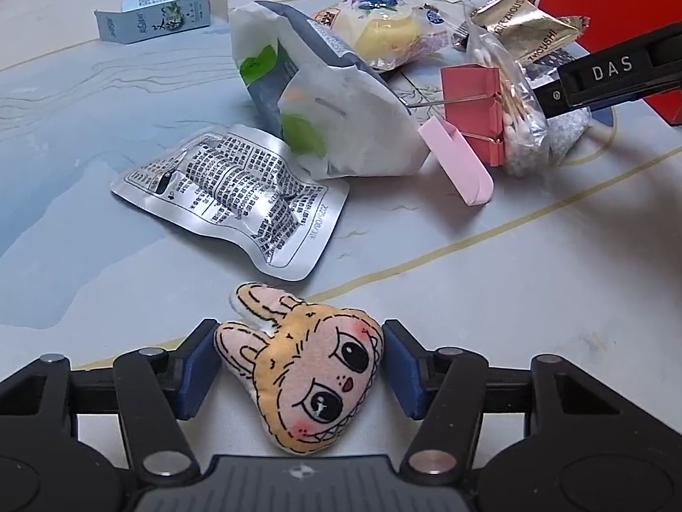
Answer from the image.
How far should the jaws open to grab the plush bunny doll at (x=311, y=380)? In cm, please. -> approximately 4.7 cm
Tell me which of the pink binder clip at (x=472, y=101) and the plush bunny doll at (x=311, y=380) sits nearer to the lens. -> the plush bunny doll
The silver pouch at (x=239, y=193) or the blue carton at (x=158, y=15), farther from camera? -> the blue carton
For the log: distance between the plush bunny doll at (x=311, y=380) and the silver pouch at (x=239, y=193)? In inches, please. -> approximately 3.8 in
